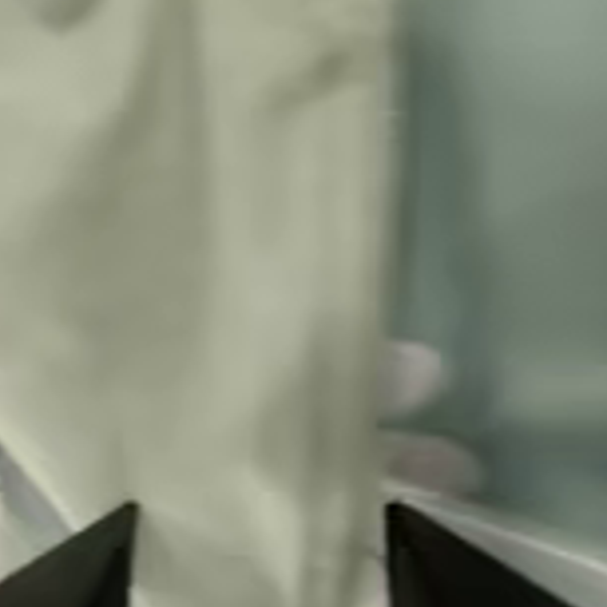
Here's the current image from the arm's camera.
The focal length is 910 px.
Operator: What's the distance to the point at <557, 251> from the camera position? A rough figure will do.
Robot: Seen from the camera, the point at <557, 251> lies at a depth of 13 cm.
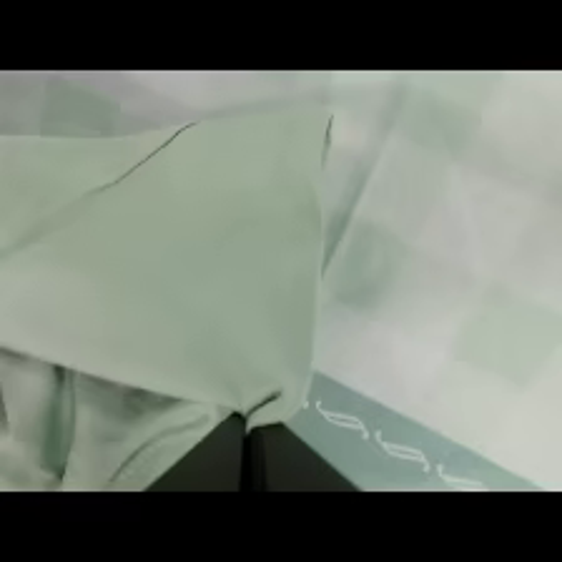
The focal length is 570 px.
Operator: What's the distance to the point at <515, 395> from the camera position? A rough figure will do.
Robot: Seen from the camera, the point at <515, 395> lies at a depth of 28 cm.
